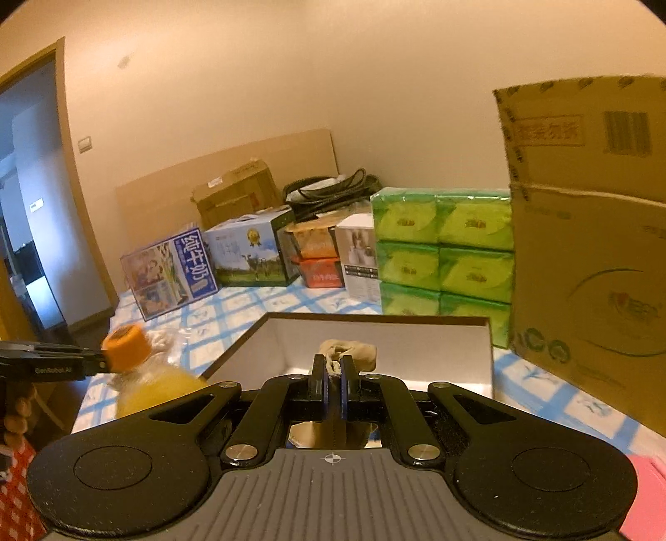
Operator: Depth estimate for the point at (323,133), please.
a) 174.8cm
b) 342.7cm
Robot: a
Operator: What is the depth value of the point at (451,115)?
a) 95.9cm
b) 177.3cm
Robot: a
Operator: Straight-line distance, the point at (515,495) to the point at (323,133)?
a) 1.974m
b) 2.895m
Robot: a
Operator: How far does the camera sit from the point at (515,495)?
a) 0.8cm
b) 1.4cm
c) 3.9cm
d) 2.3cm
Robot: c
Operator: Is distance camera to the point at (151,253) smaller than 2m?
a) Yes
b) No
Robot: a
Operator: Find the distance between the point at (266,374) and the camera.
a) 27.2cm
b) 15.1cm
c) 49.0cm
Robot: c
